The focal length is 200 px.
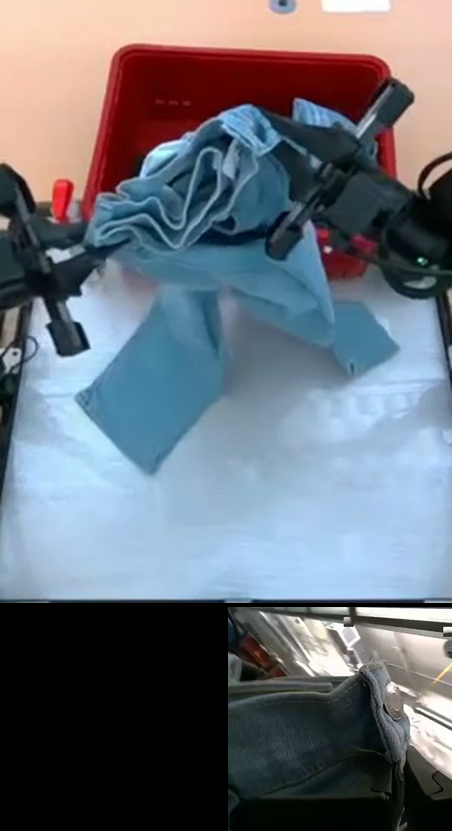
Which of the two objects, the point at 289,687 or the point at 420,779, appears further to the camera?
the point at 289,687

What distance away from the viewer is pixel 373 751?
0.093 metres

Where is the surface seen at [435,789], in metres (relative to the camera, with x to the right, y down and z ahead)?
(0.029, 0.022, 0.058)

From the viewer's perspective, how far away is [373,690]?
85mm

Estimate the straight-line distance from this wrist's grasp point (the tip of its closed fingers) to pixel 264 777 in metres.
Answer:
0.066

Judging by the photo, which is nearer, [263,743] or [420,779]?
[420,779]

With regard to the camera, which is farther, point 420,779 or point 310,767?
point 310,767

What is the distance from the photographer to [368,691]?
0.292 feet

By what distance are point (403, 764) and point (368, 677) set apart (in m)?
0.040

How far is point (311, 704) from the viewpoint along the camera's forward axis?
9.7 centimetres

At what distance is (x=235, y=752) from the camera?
0.346 feet

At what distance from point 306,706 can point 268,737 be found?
0.91 inches

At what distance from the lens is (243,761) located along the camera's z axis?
106 mm

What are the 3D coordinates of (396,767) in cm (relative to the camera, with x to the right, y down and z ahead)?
(2.4, 2.1, 8.3)

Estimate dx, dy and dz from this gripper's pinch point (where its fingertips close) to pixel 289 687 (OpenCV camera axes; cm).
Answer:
(-5.4, -3.5, 0.0)

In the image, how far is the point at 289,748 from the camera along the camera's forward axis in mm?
101

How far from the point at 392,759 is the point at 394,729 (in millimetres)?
13

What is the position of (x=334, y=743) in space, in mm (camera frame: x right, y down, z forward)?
(-2, 12, 101)

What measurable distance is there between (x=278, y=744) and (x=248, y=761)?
18 millimetres

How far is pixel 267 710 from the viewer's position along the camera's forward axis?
9.9 centimetres

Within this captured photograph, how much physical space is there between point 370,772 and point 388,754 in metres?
0.018

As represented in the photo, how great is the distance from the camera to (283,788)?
105 millimetres
